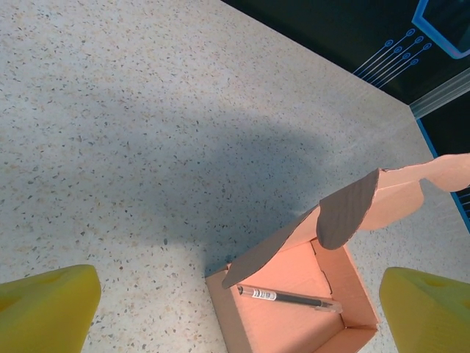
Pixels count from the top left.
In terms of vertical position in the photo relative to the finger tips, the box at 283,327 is further down.
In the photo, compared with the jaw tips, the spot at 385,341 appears lower.
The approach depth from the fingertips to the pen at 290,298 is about 13 centimeters.
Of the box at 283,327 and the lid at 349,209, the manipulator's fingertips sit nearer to the lid.
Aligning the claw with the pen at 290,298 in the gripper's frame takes 5 centimeters to the right and 16 centimeters down.
